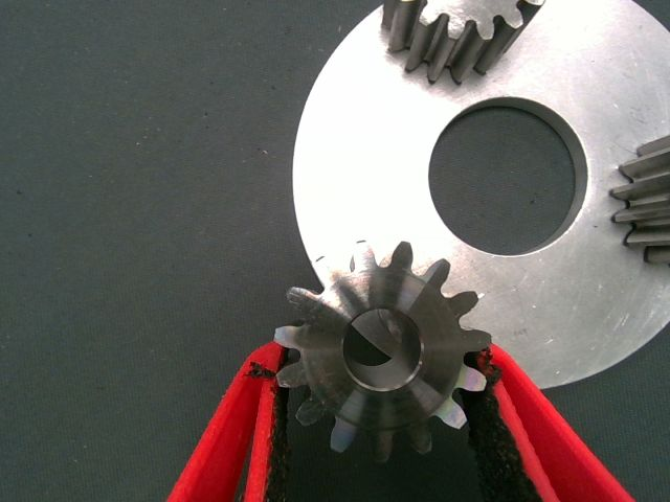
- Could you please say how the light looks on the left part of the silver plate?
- Very bright and washed out
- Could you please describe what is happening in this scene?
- A red and black gripper is holding a small metal gear with a hole through its centre. Behind it, a round silver plate with a central hole lies on a dark surface, and two more gears are partly visible on the plate.
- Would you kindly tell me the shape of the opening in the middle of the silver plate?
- Round, like a circle
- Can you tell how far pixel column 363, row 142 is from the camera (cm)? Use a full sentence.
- The estimated depth of pixel column 363, row 142 from the camera is 13.4 cm.
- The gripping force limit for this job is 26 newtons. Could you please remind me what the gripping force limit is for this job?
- The gripping force limit for this job is 26 newtons.
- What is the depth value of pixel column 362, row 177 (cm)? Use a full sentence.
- From where the picture was taken, pixel column 362, row 177 is about 13.4 cm away.
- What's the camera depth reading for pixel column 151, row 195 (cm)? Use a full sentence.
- From where the picture was taken, pixel column 151, row 195 is about 14.2 cm away.
